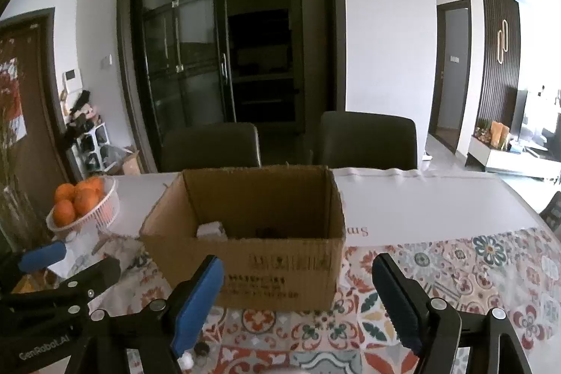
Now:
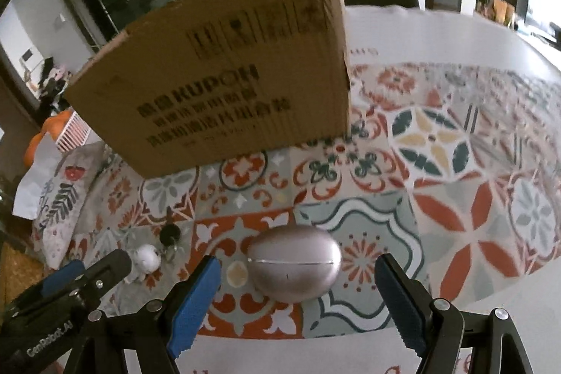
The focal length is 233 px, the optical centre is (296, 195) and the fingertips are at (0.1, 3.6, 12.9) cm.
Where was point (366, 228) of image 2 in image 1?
[330, 369]
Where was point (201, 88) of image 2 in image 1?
[247, 278]
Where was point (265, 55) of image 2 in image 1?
[291, 275]
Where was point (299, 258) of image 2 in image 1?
out of view
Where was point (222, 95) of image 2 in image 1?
[259, 285]
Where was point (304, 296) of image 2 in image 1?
out of view
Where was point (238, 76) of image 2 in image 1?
[272, 279]
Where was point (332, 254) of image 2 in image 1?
out of view
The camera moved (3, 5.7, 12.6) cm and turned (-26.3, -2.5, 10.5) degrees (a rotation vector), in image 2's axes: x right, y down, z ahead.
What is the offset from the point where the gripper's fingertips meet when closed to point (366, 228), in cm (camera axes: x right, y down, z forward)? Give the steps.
Match in image 1: (330, 369)
Lens distortion: too large to triangulate
Depth by eye ~ 16.2 cm
Right of the camera ~ 5.0 cm
Down from the camera ~ 2.4 cm
From the fingertips = (right, down, depth) - fingertips = (5.0, 2.4, 16.2) - (0.1, 3.6, 12.9) = (4.9, -1.2, 3.3) cm
Would closing now pinch that exact spot? no
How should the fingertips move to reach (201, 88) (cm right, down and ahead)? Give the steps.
Match in image 1: (247, 278)
Lens distortion: too large to triangulate
Depth by eye ~ 14.0 cm
Right of the camera ~ -6.7 cm
Down from the camera ~ -7.5 cm
From the fingertips = (right, down, depth) - fingertips = (-6.7, -7.5, 14.0) - (0.1, 3.6, 12.9) = (-6.8, -11.1, 1.1) cm
Would closing now pinch that exact spot? no
